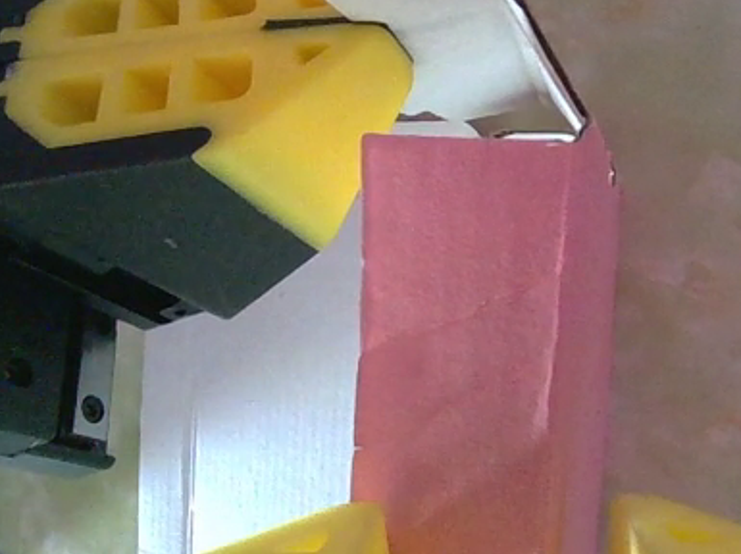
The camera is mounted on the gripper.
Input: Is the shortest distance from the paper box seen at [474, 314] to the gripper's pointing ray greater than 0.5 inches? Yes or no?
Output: Yes.
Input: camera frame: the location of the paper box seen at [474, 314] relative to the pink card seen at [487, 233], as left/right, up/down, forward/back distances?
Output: Left by 0.1 inches / down by 0.4 inches / back by 0.0 inches.
